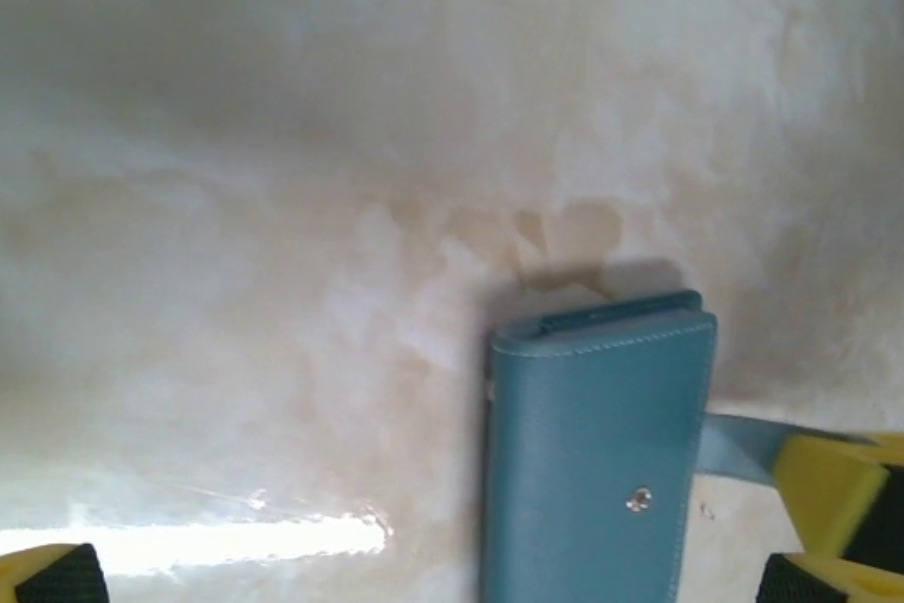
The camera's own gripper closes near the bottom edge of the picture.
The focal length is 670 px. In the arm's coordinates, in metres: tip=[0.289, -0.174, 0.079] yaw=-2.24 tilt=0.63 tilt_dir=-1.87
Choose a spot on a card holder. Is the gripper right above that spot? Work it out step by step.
Card holder: at (593, 495)
Where the gripper would land: (263, 434)
Error right in the image ≈ 0.084 m
Error up in the image ≈ -0.028 m
Image right, in the arm's axes = (cos(yaw), sin(yaw)) = (cos(-2.24), sin(-2.24)) = (-0.620, -0.784)
Image up, in the arm's axes = (-sin(yaw), cos(yaw)) = (0.784, -0.620)
Move = error right * image right + error up * image up = 0.084 * (-0.620, -0.784) + (-0.028) * (0.784, -0.620) = (-0.074, -0.048) m
Target = tip + move = (0.289, -0.174) + (-0.074, -0.048) = (0.215, -0.222) m
Distance to move = sqrt((-0.074)^2 + (-0.048)^2) = 0.088 m
Lined up (within 0.02 m)? 0.088 >= 0.02, so no
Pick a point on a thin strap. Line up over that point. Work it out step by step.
Thin strap: at (734, 442)
Where the gripper would land: (263, 434)
Error right in the image ≈ 0.142 m
Error up in the image ≈ -0.025 m
Image right, in the arm's axes = (cos(yaw), sin(yaw)) = (cos(-2.24), sin(-2.24)) = (-0.620, -0.784)
Image up, in the arm's axes = (-sin(yaw), cos(yaw)) = (0.784, -0.620)
Move = error right * image right + error up * image up = 0.142 * (-0.620, -0.784) + (-0.025) * (0.784, -0.620) = (-0.108, -0.096) m
Target = tip + move = (0.289, -0.174) + (-0.108, -0.096) = (0.181, -0.270) m
Distance to move = sqrt((-0.108)^2 + (-0.096)^2) = 0.144 m
Lined up before moving (within 0.02 m)? 0.144 >= 0.02, so no
